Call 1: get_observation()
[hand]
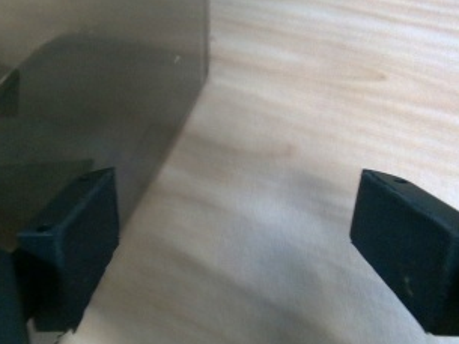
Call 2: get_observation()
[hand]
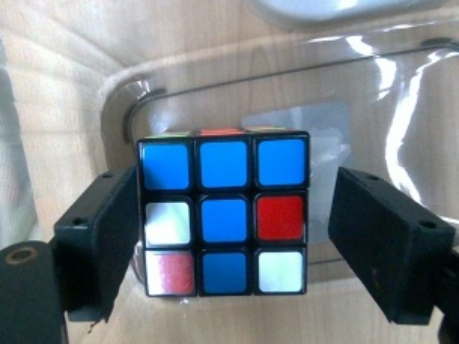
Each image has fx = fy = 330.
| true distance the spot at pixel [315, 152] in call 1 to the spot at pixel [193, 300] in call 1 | 8.3 centimetres |
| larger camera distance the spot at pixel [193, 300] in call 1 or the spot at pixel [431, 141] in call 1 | the spot at pixel [431, 141] in call 1 |
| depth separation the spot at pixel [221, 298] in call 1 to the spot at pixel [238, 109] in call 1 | 4.8 centimetres |
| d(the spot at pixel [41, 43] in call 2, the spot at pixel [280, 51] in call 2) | 11.7 centimetres |
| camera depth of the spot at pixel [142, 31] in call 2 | 15.4 centimetres |
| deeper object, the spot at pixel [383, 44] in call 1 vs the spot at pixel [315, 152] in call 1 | the spot at pixel [383, 44] in call 1 |
